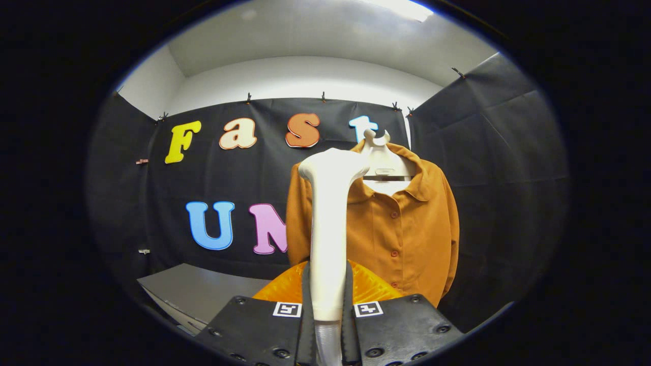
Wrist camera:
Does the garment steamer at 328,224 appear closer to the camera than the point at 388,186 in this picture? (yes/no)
yes
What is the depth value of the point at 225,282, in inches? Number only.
16.7
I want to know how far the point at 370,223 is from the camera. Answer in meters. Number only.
0.334
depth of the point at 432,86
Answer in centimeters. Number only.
140.4
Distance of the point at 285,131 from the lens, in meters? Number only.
0.896
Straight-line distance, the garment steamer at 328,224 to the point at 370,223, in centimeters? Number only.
22.7
